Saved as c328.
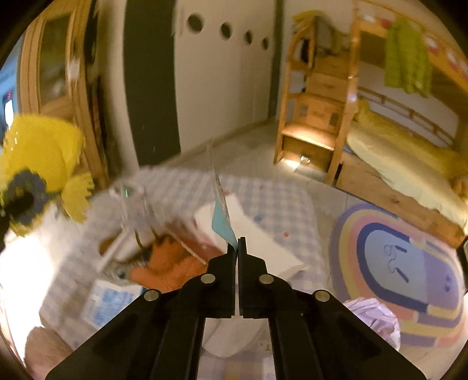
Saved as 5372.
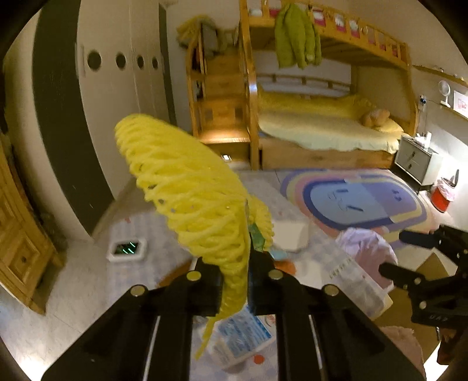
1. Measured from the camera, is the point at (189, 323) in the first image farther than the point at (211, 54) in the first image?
no
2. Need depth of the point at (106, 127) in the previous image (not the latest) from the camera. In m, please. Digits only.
1.054
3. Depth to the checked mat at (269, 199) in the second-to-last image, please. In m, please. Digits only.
0.378
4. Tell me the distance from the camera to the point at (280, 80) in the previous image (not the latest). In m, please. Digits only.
2.170
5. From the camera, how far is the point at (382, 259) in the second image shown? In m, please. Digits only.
0.444
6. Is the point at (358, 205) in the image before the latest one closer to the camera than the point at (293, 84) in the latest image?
yes
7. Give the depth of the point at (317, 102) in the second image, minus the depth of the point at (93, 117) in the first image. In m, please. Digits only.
1.167
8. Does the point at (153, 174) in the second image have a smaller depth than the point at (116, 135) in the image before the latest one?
yes
